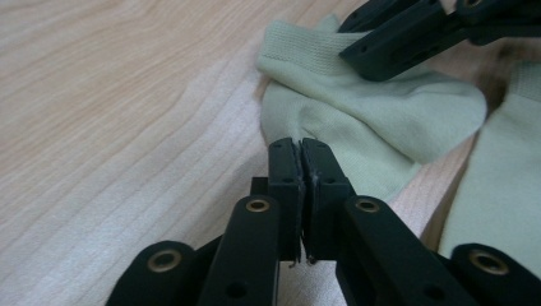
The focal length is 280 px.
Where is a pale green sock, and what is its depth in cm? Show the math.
Pixel: (391, 124)
Opposite edges: (258, 61), (444, 154)
Size in the image = sqrt((444 - 258)**2 + (154 - 61)**2) = 208 px
True size ~ 7.5 cm
Depth = focal length * true size / size in the image = 280 * 7.5 / 208 = 10.1 cm
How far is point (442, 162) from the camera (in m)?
0.125
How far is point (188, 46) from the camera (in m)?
0.136
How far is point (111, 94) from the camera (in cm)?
12.1
